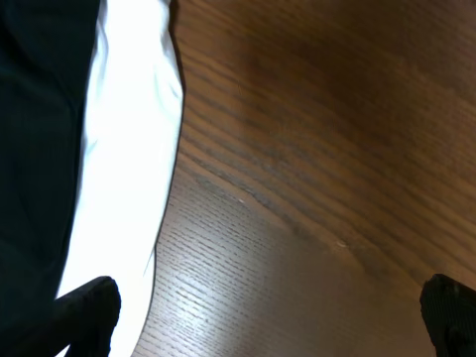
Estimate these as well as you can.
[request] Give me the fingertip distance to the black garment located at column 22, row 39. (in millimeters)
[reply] 216 millimeters
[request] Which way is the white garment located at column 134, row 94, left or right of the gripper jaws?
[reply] left
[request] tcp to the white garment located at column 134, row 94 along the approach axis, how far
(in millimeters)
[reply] 143 millimeters
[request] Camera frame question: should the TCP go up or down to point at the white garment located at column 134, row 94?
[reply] up
